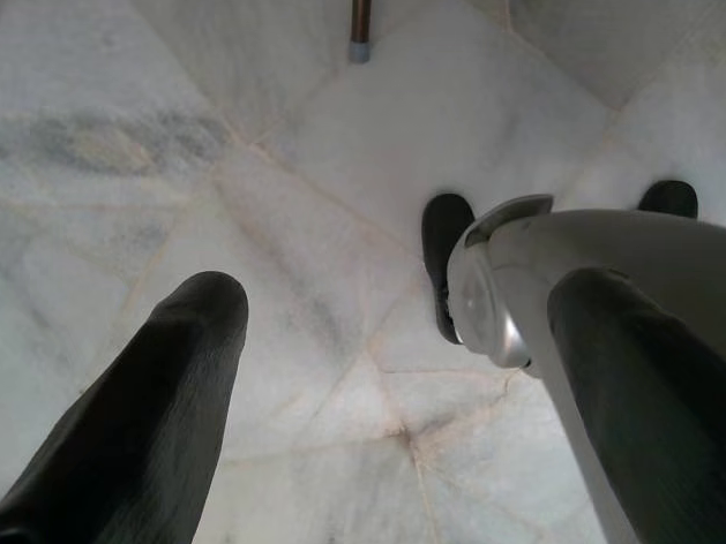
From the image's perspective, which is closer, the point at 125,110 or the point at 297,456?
the point at 125,110

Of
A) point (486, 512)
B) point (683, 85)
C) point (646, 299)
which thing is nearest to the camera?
point (646, 299)

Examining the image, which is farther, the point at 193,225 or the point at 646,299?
the point at 193,225

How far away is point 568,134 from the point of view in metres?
0.560

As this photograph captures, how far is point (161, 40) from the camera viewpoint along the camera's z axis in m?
0.572

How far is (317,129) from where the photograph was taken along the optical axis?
571 mm

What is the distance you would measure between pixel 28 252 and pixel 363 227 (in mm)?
448

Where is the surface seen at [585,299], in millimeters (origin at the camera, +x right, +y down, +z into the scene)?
(44, 5, 92)

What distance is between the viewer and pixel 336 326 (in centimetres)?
61.4

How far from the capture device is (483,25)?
1.814 feet

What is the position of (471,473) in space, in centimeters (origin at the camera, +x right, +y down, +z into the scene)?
(14.8, 27.6, 63.8)

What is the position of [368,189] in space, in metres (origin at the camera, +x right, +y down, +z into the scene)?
(0.007, -0.103, 0.581)

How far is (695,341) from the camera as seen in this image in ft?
0.234

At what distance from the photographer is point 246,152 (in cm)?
58.0

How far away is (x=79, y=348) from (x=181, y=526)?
0.678 metres

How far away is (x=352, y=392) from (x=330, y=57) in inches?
16.82

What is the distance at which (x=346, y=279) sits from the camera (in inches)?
23.71

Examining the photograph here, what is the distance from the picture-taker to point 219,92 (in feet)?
1.868

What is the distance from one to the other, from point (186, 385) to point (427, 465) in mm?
634

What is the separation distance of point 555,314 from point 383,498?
628 millimetres

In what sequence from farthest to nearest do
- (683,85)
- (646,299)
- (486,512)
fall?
1. (486,512)
2. (683,85)
3. (646,299)

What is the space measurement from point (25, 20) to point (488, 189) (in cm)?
60.7

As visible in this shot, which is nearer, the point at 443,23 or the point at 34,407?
the point at 443,23
